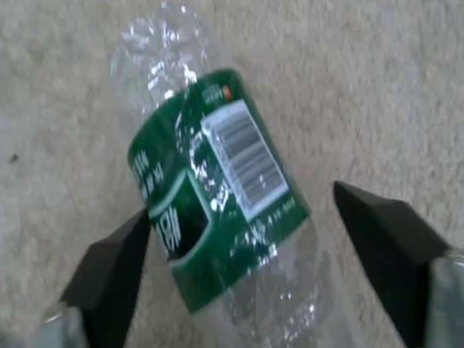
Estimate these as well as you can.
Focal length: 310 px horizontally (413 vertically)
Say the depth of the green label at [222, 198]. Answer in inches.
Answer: 3.5 in
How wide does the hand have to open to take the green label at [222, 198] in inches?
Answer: 1.7 in
